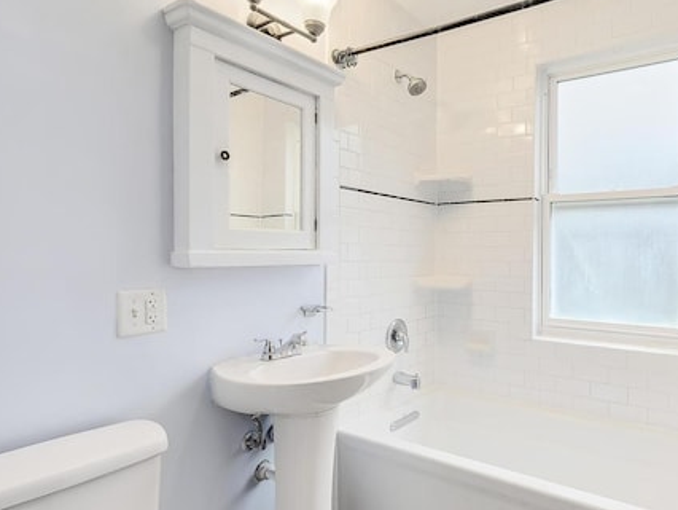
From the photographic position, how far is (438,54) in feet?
8.89

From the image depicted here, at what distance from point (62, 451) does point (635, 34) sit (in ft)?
8.70

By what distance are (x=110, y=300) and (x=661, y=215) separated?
2285 millimetres

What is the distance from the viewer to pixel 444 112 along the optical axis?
2.70m

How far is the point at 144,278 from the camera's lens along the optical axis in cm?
145

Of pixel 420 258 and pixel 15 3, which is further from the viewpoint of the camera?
pixel 420 258

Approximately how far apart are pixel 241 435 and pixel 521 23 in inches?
94.4

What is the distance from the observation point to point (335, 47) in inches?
82.8

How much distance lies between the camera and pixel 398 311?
96.9 inches

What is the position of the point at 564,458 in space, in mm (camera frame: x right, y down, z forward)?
(1104, 989, 2133)

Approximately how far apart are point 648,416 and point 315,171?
1.87 meters

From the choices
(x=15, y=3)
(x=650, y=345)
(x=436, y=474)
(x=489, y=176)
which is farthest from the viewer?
(x=489, y=176)

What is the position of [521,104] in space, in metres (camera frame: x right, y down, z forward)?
(0.99, -0.81, 2.38)

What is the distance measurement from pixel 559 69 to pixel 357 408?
2040 mm

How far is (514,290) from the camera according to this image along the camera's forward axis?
7.89 ft

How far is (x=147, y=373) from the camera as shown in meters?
1.45

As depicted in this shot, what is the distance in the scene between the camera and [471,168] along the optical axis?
8.44ft

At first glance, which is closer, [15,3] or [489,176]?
[15,3]

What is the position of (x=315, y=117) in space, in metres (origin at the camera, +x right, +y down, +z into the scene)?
(-0.08, -0.55, 1.87)

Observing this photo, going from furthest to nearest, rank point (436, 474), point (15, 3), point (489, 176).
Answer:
point (489, 176) → point (436, 474) → point (15, 3)

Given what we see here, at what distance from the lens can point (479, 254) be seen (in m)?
2.55

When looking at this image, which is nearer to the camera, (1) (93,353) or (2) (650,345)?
(1) (93,353)

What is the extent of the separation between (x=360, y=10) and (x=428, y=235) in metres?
1.23
